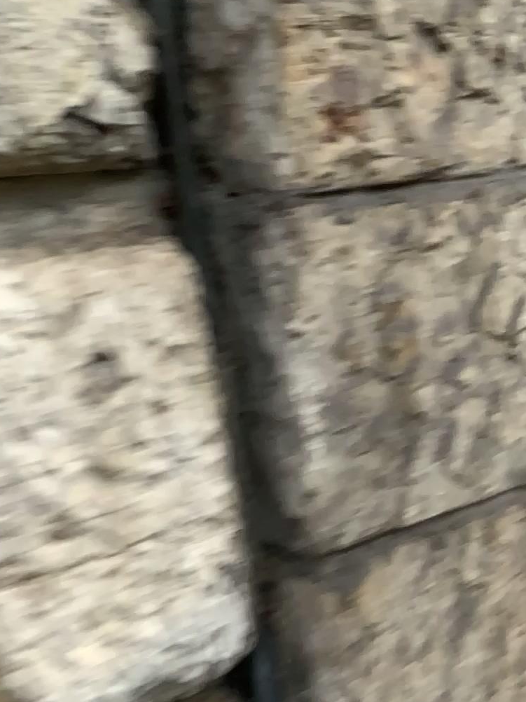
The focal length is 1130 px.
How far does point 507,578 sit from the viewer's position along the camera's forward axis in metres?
1.10

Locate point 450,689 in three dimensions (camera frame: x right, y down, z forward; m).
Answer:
(0.17, 0.31, 1.07)

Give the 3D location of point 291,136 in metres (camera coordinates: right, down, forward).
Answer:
(0.02, -0.17, 0.90)

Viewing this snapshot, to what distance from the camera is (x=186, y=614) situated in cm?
92

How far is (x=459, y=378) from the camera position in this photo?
103 centimetres

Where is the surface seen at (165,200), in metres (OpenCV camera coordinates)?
(-0.08, -0.13, 0.96)

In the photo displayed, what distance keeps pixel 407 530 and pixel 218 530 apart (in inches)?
7.1

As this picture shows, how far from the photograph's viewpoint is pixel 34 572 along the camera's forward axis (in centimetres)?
84

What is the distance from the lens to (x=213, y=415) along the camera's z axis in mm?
939

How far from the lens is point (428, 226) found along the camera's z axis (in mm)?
988

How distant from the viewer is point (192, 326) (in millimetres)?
916

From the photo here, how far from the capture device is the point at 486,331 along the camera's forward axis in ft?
3.43

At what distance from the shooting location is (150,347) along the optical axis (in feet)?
2.93
